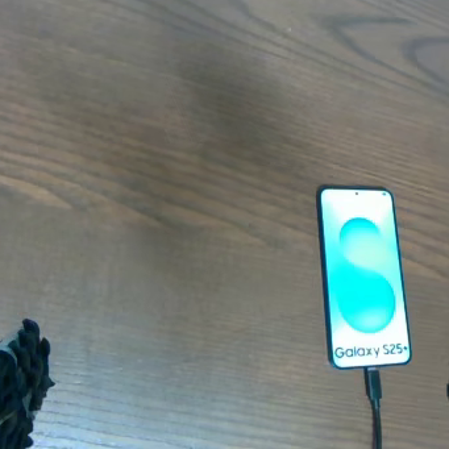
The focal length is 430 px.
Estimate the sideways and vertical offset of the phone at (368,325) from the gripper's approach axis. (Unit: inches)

right 3.9 in, down 7.0 in

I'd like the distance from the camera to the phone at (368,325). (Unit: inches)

around 14.5 in

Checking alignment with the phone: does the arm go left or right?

right

